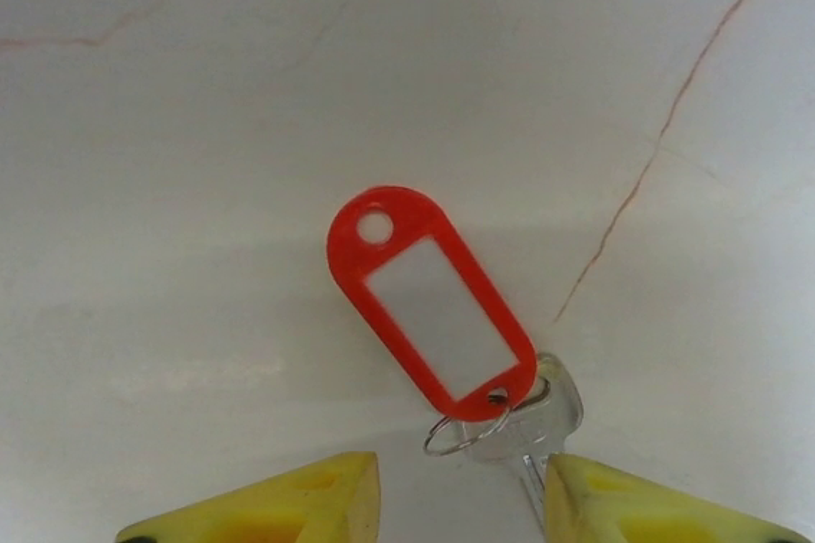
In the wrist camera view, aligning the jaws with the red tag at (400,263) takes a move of 0.5in left and 1.2in up.
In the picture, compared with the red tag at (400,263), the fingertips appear lower.
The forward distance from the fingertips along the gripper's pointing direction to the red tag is 0.8in.
